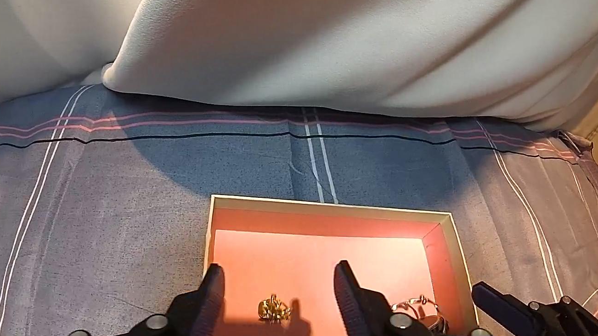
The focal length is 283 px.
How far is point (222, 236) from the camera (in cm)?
22.0
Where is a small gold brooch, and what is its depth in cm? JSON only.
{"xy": [274, 309], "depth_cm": 19.4}
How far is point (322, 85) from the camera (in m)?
0.211
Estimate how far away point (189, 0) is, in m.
0.101
